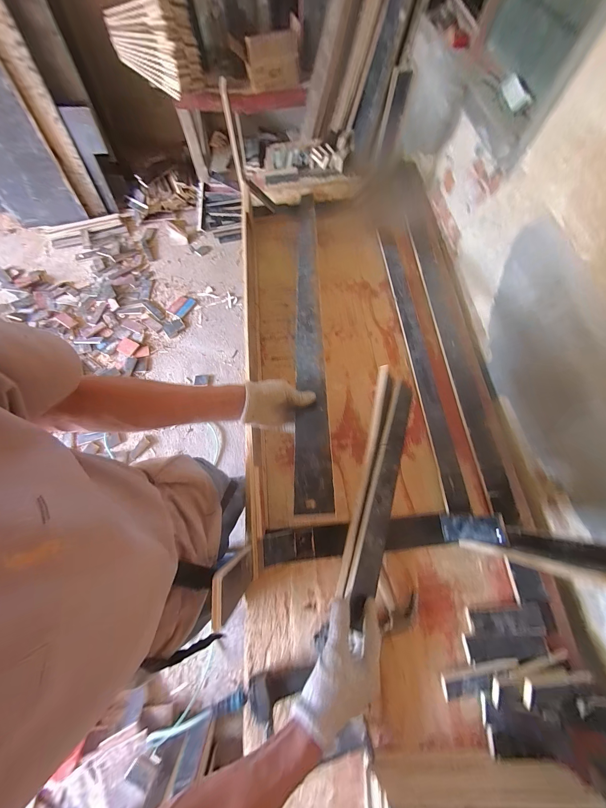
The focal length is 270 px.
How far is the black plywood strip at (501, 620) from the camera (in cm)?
63.7
